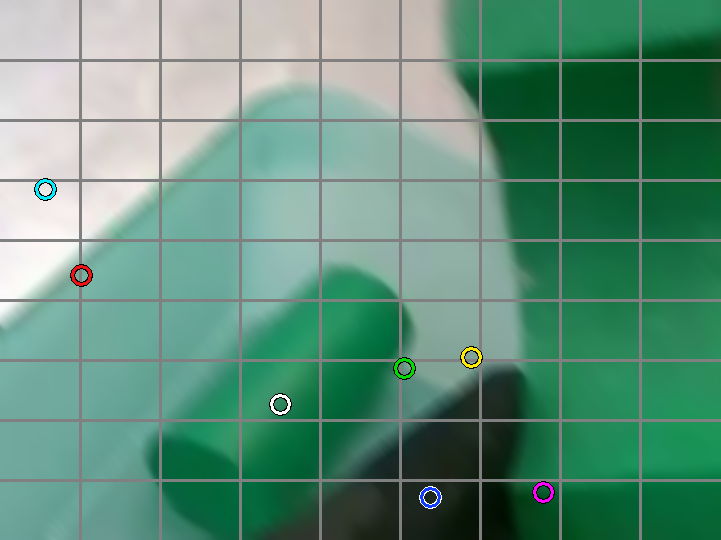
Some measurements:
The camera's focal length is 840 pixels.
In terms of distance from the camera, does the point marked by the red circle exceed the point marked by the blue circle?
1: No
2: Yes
2
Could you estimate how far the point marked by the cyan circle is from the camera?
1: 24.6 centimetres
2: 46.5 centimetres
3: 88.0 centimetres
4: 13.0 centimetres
1
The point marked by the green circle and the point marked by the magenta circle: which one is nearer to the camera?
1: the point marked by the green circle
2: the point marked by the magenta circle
2
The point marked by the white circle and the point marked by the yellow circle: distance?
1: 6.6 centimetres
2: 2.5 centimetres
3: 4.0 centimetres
1
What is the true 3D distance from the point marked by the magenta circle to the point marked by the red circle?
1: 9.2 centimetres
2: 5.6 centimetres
1
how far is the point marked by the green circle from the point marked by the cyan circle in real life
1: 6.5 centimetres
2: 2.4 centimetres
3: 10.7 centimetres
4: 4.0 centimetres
3
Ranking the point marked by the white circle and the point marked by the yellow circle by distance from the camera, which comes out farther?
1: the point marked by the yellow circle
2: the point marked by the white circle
1
